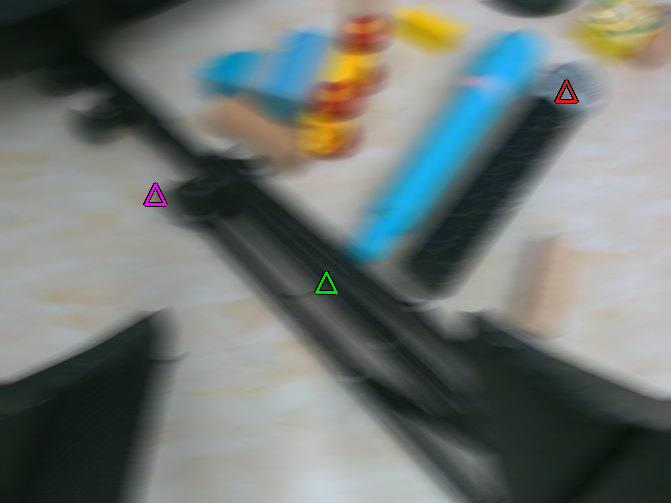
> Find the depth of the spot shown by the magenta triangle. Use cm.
36.7
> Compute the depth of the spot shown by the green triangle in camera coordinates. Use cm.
31.7
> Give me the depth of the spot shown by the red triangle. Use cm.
39.8
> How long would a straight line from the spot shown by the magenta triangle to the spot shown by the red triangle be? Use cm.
32.3
